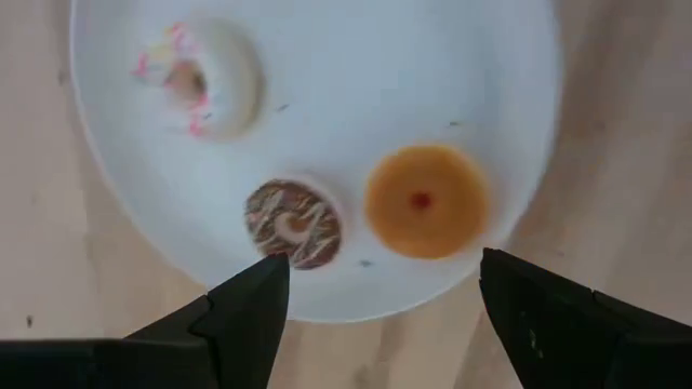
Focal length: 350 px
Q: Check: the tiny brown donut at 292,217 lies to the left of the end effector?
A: Yes
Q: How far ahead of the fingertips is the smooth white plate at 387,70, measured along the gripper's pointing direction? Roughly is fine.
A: 5 centimetres
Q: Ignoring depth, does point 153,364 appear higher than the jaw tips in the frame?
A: No
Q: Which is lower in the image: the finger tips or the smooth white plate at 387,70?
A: The finger tips
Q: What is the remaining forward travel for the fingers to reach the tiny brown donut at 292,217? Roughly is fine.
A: 5 centimetres
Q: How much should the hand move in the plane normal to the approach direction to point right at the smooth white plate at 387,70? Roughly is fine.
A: Right: 1 centimetre, up: 6 centimetres
